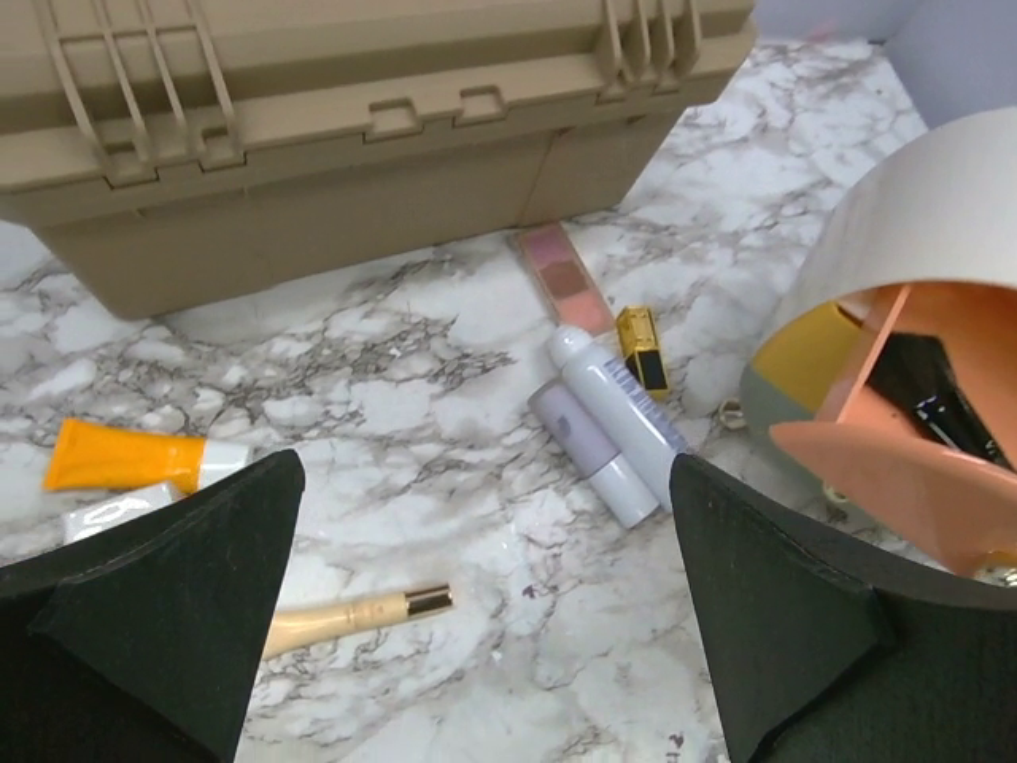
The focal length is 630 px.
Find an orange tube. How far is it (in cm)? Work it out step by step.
Position in the image: (92, 457)
Opposite edges: (54, 453), (199, 474)
Span in pixels = sqrt((199 - 54)**2 + (474 - 453)**2) = 147 px
True span ~ 9.0 cm
Depth = focal length * true span / span in pixels = 630 * 9.0 / 147 = 38.6 cm
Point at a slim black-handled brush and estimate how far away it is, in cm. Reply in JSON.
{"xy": [912, 374], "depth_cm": 31.2}
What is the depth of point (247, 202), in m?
0.350
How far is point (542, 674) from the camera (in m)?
0.406
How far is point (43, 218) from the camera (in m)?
0.281
